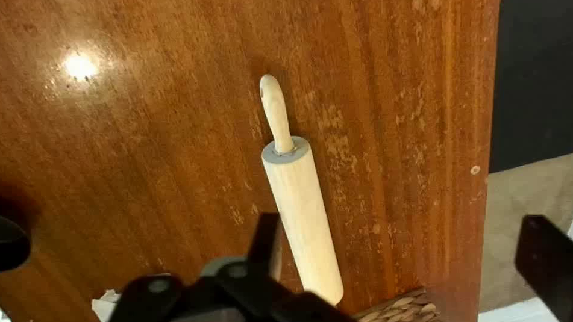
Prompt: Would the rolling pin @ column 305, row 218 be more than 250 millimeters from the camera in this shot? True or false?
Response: true

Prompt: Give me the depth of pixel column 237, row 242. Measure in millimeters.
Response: 606 millimeters

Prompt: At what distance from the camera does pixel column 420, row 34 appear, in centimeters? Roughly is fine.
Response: 50 centimeters

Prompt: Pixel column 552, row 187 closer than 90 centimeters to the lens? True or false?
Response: false

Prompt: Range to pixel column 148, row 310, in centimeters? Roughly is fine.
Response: 10 centimeters

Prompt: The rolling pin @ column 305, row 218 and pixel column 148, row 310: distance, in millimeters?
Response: 442 millimeters

